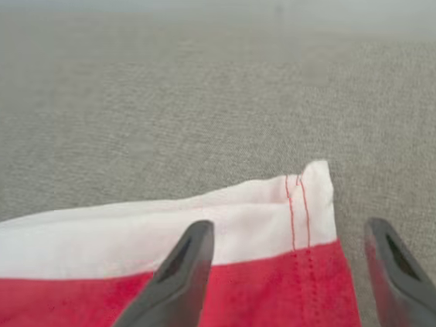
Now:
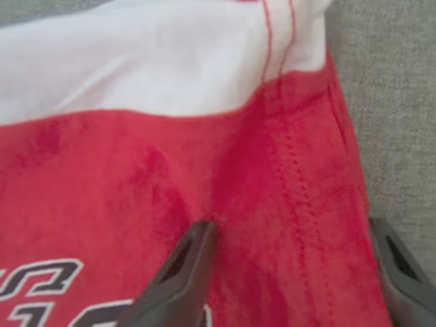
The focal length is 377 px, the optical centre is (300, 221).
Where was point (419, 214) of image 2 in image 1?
out of view
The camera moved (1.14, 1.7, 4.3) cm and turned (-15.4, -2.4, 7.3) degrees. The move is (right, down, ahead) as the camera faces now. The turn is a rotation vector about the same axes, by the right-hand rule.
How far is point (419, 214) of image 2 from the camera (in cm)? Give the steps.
In image 1: out of view, so can't triangulate
Estimated depth ≈ 9.2 cm
